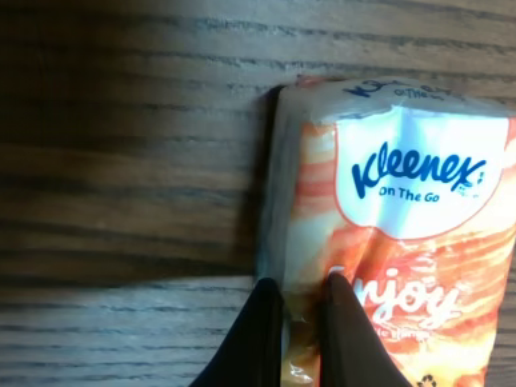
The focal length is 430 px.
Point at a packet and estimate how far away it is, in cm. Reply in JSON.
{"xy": [402, 158], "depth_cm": 8.9}
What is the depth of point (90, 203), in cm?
8.8
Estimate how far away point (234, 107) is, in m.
0.093
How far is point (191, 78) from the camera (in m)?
0.088
